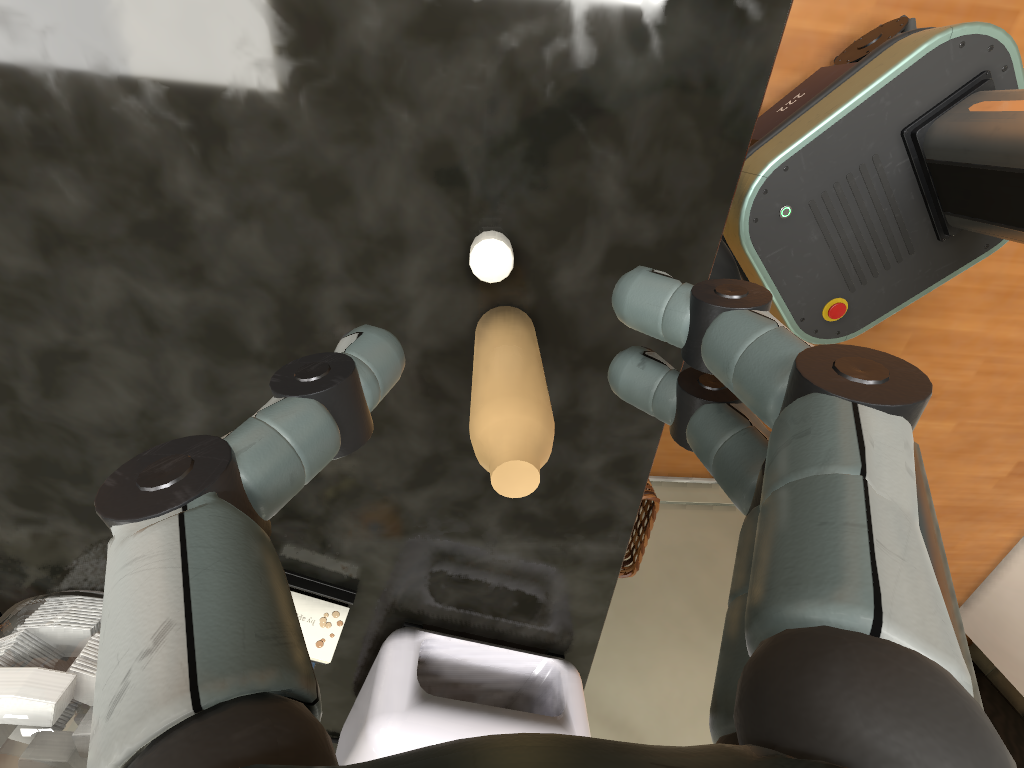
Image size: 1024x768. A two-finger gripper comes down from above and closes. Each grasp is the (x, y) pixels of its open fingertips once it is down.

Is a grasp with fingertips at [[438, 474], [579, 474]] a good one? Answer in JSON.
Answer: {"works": false, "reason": "slips"}

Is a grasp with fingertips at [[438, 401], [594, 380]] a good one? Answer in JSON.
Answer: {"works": false, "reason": "slips"}

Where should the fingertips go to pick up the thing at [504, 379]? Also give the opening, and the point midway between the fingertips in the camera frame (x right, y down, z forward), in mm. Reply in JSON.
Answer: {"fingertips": [[456, 427], [569, 433]], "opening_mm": 56, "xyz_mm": [1, 23, 231]}

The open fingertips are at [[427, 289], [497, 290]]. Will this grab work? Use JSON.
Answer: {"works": false, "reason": "slips"}

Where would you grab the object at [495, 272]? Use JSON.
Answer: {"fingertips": [[454, 253], [526, 253]]}

